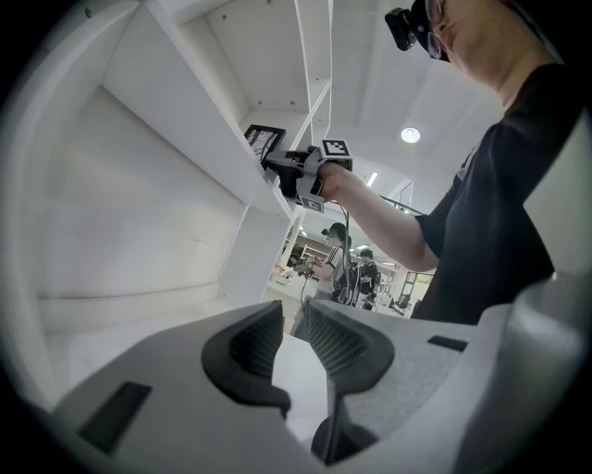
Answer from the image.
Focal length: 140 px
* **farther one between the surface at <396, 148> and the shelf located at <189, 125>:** surface at <396, 148>
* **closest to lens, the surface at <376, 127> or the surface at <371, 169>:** surface at <376, 127>
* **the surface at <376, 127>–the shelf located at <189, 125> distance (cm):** 521.8
